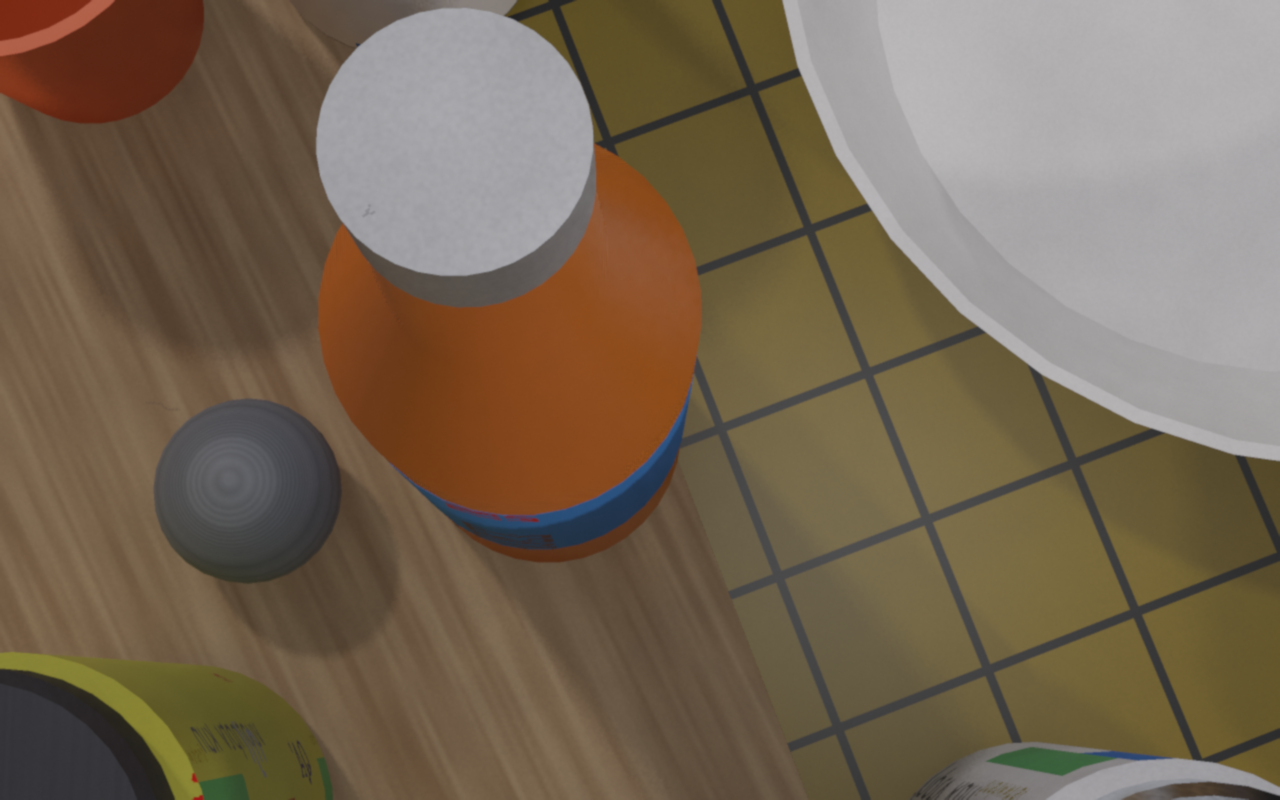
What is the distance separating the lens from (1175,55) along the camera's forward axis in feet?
1.46

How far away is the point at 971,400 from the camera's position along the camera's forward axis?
43.8cm

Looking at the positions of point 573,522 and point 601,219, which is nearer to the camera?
point 601,219

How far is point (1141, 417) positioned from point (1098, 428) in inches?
1.78

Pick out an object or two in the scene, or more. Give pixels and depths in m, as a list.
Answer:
- bottle [501, 288]: 0.215 m

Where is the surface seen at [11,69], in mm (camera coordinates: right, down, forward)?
(-124, -65, 380)

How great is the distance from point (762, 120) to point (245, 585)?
0.523ft

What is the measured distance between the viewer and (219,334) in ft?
1.44

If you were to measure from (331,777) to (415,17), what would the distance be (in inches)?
9.95

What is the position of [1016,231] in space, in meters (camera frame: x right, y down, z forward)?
(0.086, -0.039, 0.439)

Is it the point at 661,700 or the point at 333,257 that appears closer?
the point at 333,257

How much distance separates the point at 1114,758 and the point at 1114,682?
10.7 cm

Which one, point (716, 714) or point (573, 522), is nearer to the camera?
point (573, 522)

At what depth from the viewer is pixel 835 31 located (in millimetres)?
420

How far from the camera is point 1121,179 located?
0.44m

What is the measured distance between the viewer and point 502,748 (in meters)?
0.43

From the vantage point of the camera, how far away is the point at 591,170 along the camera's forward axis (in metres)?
0.21

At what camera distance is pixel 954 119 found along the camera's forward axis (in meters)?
0.44
